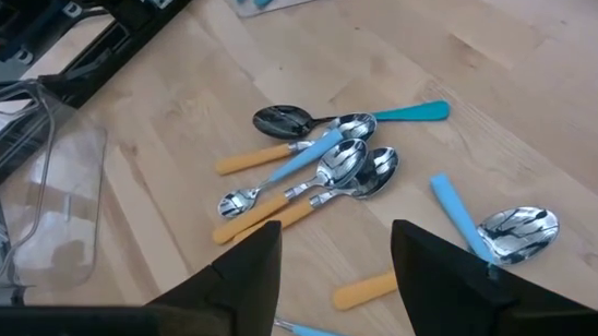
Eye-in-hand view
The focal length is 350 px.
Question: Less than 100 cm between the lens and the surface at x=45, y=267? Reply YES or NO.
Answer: YES.

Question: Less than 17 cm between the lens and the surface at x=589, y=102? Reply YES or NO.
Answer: NO.

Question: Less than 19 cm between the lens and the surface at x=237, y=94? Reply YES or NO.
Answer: NO.

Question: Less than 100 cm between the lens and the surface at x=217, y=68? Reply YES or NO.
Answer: YES.

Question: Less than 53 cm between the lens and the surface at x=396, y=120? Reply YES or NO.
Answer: YES.

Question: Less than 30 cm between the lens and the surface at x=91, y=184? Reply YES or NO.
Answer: NO.

